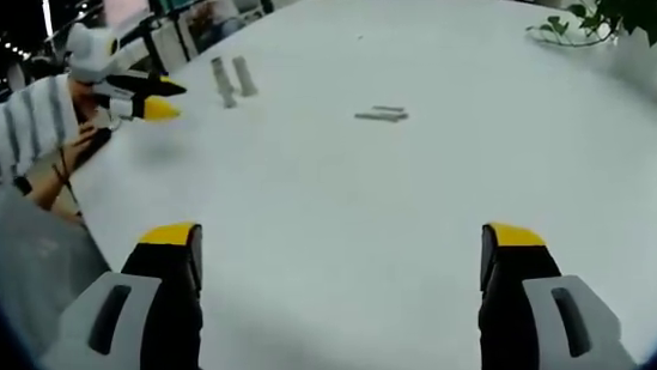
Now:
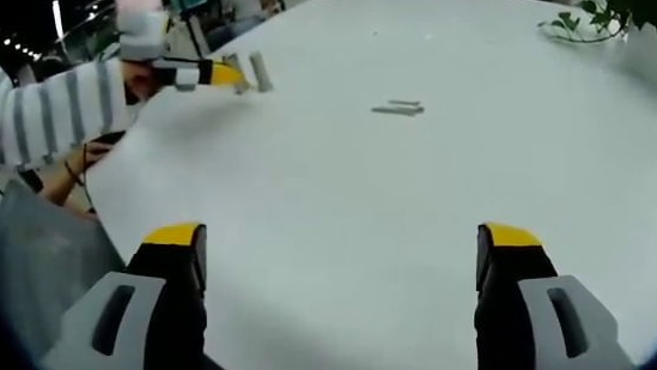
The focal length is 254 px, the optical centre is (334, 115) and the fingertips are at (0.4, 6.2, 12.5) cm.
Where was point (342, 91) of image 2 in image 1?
[327, 96]
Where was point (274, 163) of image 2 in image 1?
[258, 169]
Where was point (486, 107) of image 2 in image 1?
[473, 112]
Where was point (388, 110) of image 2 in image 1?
[372, 116]
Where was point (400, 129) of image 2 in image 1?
[386, 135]
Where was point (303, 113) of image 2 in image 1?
[287, 118]
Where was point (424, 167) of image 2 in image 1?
[409, 173]
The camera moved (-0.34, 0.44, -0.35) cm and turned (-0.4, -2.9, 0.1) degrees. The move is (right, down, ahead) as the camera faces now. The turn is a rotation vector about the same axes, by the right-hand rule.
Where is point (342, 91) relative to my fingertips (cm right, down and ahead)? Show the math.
Match in image 1: (327, 96)
Lens distortion: small
Corrected for the turn = (327, 96) rotated by (0.4, 2.9, -0.1) degrees = (340, 94)
Parallax in y = 94 - 91 = 3 px, too small to triangulate
Estimated depth ~ 35.8 cm
Right of the camera = (x - centre x) * depth / focal length = (342 - 334) * 35.8 / 254 = 1.1 cm
Down from the camera = (y - centre y) * depth / focal length = (91 - 115) * 35.8 / 254 = -3.4 cm
Offset = (right, down, depth) - fingertips = (1.1, -3.4, 35.8) - (0.4, 6.2, 12.5) = (0.7, -9.6, 23.3) cm
If I closed now, would that point be between the fingertips? no
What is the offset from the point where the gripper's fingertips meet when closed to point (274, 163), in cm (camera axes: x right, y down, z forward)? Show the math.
Match in image 1: (258, 169)
Lens distortion: small
Corrected for the turn = (258, 169) rotated by (0.4, 2.9, -0.1) degrees = (272, 167)
Parallax in y = 167 - 163 = 4 px, too small to triangulate
Estimated depth ~ 26.4 cm
Right of the camera ~ -6.4 cm
Down from the camera ~ 5.1 cm
Offset = (right, down, depth) - fingertips = (-6.4, 5.1, 26.4) - (0.4, 6.2, 12.5) = (-6.8, -1.1, 13.9) cm
If I closed now, would that point be between the fingertips? no
